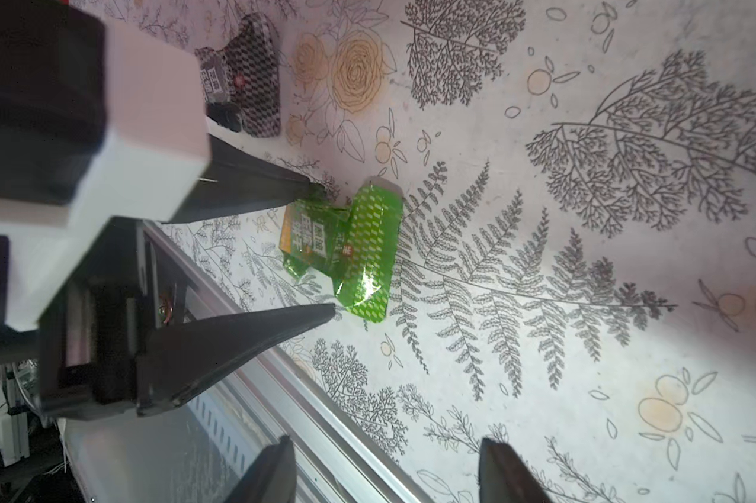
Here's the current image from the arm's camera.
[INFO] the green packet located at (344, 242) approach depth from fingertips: 12.7 centimeters
